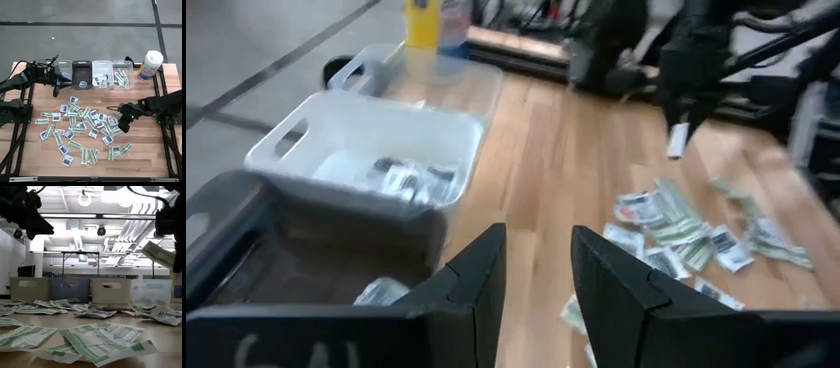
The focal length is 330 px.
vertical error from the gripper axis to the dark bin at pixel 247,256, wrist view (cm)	10.7 down
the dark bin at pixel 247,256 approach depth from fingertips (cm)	16.4
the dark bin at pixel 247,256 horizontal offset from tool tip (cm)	25.7 to the left
